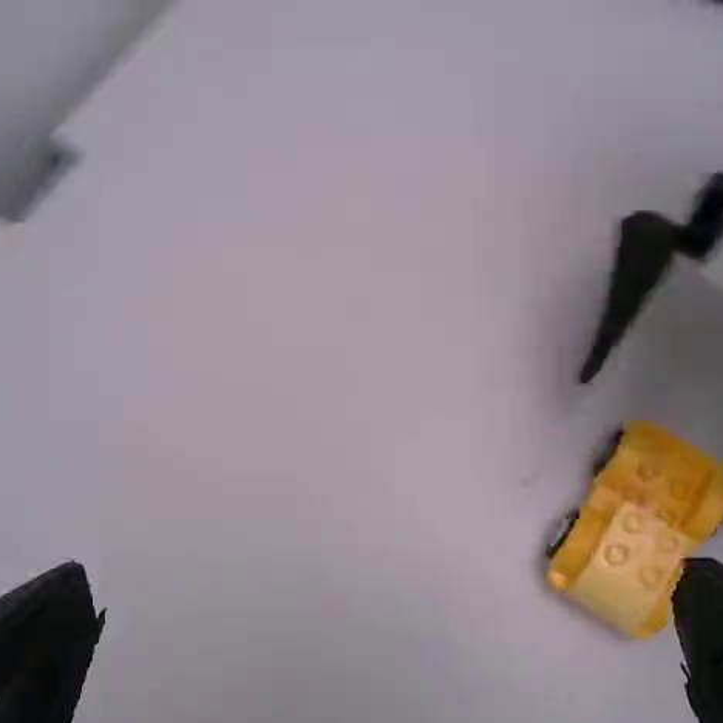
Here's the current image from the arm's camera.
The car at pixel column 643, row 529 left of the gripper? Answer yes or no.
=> no
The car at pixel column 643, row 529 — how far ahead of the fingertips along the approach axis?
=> 13.9 cm
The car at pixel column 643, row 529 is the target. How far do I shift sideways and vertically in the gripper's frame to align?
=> 11.4 cm to the right, 10.5 cm down
